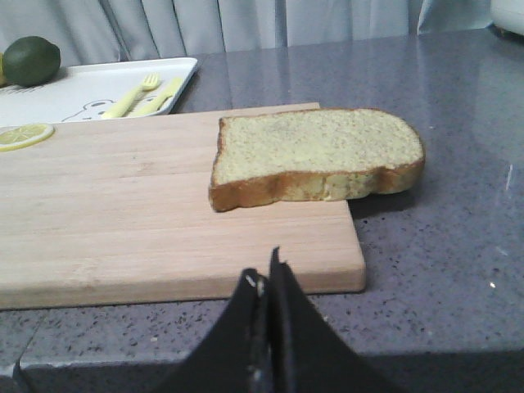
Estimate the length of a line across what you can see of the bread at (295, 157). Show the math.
True size ≈ 14.1 cm
Endpoints: (213, 165), (423, 145)
Size in the image = √((423 - 213)² + (165 - 145)²) = 211 px
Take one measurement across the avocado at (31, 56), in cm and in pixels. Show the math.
True size ≈ 7.1 cm
Endpoints: (31, 36), (31, 85)
Size in the image = 85 - 36 = 49 px
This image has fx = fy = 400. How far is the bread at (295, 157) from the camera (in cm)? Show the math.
Distance from the camera = focal length · true size / size in the image = 400 · 14.1 / 211 = 26.7 cm
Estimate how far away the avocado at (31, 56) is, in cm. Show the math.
Distance from the camera = focal length · true size / size in the image = 400 · 7.1 / 49 = 58.0 cm
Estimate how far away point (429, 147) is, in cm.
33.5
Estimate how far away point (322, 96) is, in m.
0.478
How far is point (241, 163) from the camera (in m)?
0.267
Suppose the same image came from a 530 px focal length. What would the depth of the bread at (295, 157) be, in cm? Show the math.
Distance from the camera = focal length · true size / size in the image = 530 · 14.1 / 211 = 35.4 cm
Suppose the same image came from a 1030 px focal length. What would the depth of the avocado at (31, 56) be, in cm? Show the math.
Distance from the camera = focal length · true size / size in the image = 1030 · 7.1 / 49 = 149.2 cm
